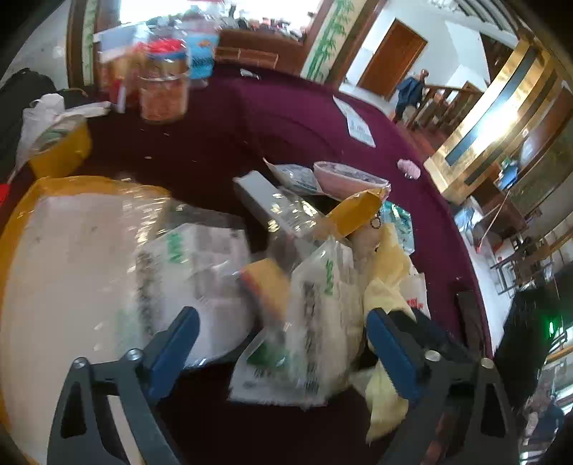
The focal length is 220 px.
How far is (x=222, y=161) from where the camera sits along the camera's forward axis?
11.06 inches

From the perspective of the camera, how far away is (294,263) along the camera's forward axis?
8.07 inches

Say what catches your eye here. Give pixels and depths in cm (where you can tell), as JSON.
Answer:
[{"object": "maroon tablecloth", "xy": [251, 118], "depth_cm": 35.5}, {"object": "blue box", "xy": [202, 50]}, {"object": "yellow towel", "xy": [387, 286]}]

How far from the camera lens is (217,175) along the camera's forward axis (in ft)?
0.875

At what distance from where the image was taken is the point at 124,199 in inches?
6.85

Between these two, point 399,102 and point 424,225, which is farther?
point 399,102

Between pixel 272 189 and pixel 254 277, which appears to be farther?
pixel 272 189

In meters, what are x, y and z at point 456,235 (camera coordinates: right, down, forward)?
(0.440, -0.027, 0.432)

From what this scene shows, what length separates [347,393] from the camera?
18.9 cm

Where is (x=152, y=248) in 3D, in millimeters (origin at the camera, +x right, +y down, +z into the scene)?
(-104, 1, 154)

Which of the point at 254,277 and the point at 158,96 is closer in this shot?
the point at 254,277

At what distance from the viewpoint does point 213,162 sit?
0.901 feet

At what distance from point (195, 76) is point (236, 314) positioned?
1.563 feet

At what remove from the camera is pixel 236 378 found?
6.29 inches

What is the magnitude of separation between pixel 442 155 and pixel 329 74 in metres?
1.465

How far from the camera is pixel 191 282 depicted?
16.8cm

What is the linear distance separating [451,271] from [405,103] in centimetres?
311.4

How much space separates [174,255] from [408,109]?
3670mm
